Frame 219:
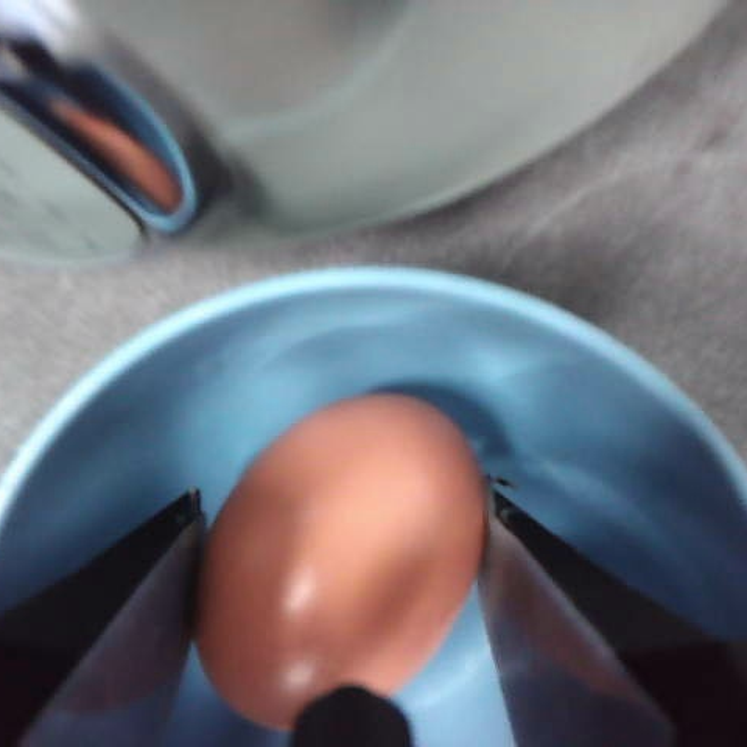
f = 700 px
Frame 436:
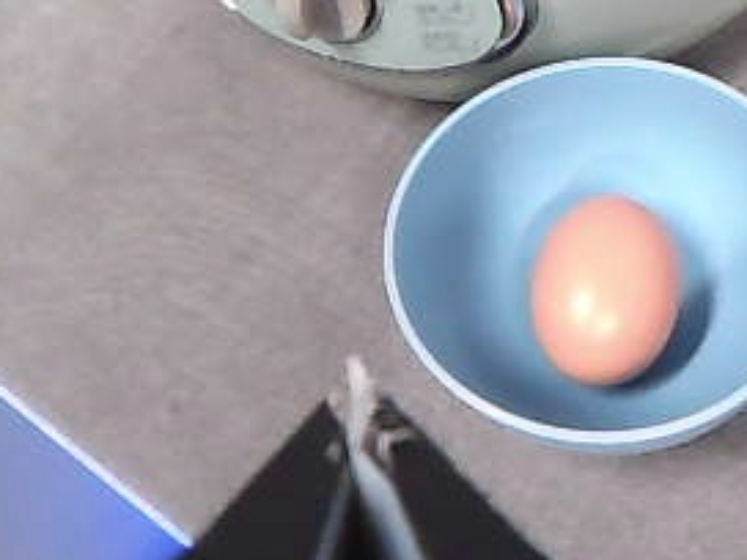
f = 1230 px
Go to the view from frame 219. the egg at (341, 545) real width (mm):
40
